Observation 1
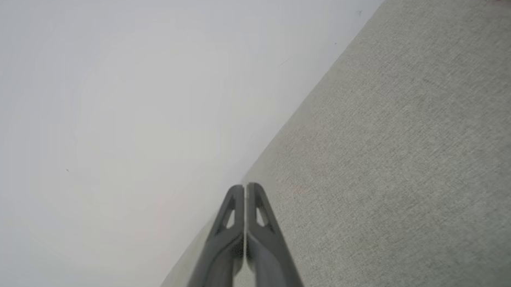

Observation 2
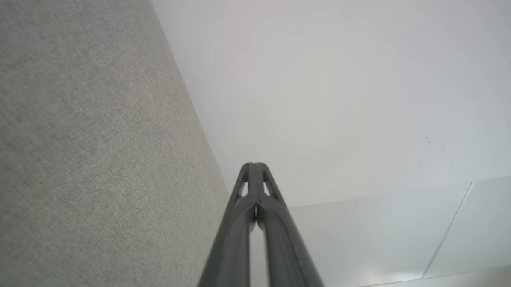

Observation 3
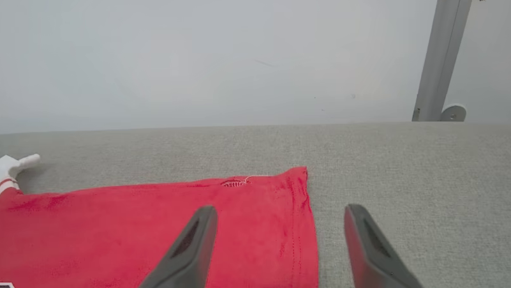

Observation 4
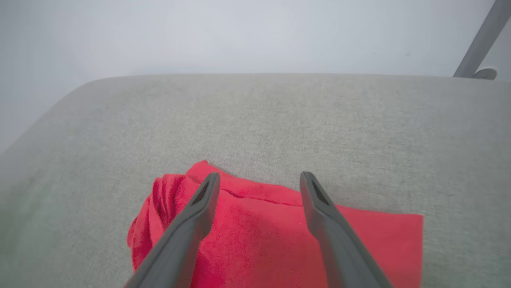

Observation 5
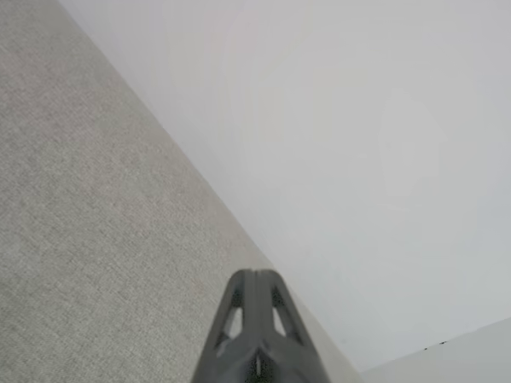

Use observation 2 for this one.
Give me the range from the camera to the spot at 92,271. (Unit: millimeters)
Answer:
around 149 mm
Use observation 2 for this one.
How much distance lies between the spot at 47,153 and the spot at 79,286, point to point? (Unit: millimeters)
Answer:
around 93 mm
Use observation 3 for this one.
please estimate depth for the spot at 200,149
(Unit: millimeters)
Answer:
around 364 mm
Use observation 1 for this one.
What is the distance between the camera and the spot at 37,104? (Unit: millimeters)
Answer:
around 496 mm
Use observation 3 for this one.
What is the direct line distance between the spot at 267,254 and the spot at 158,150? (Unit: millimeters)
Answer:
around 202 mm
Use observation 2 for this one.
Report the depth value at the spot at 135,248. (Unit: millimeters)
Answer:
around 188 mm
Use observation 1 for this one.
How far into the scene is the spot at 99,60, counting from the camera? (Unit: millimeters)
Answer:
around 482 mm
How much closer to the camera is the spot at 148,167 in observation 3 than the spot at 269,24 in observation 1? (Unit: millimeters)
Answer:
166 mm
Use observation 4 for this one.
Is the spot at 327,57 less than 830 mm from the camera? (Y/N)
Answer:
Y
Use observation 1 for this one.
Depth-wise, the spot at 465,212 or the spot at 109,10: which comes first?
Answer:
the spot at 465,212
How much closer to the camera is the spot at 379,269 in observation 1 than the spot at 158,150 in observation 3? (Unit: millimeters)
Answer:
192 mm
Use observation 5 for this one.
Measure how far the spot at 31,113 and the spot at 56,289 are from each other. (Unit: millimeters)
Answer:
around 111 mm
